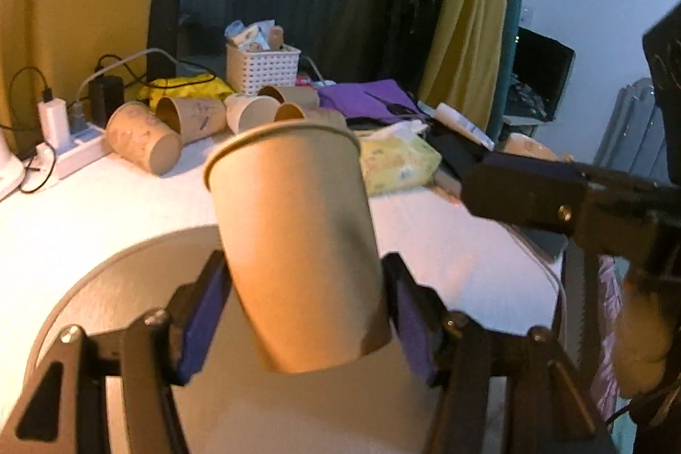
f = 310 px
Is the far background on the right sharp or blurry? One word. Blurry
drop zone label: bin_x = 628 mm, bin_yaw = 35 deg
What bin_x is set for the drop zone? The drop zone's bin_x is set to 628 mm.
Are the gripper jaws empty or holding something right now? Holding something
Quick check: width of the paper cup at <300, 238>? ~0.052 m
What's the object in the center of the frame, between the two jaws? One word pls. Cup
